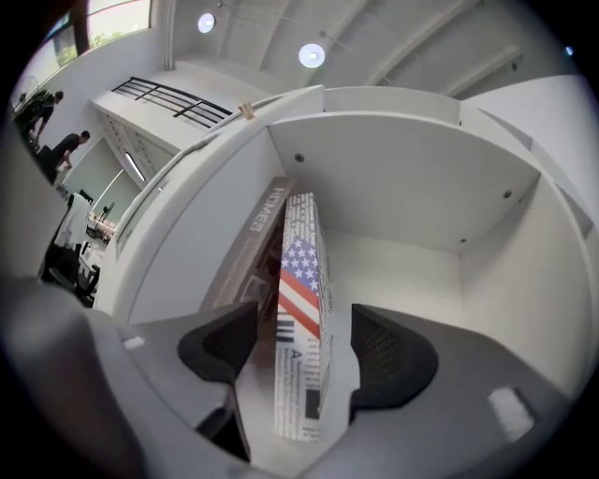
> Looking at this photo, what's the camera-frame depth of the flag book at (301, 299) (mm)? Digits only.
113
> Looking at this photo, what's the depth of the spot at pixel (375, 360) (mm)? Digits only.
60
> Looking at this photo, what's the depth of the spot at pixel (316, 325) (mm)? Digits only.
100
